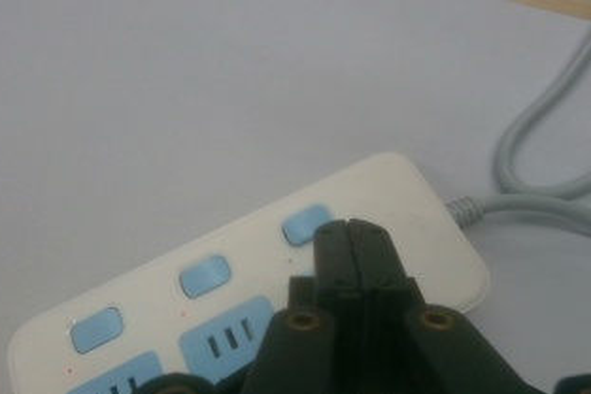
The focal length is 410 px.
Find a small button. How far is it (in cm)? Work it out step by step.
Position in the image: (99, 328)
Edge pixels: (71, 342), (119, 318)
Apparent size = √((119 - 71)² + (342 - 318)²) = 54 px
True size ≈ 1.8 cm
Depth = focal length · true size / apparent size = 410 · 1.8 / 54 = 13.7 cm
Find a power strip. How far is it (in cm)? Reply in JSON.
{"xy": [174, 319], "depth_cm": 14.7}
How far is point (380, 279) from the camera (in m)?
0.085
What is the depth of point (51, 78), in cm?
23.0
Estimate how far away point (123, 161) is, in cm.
20.8
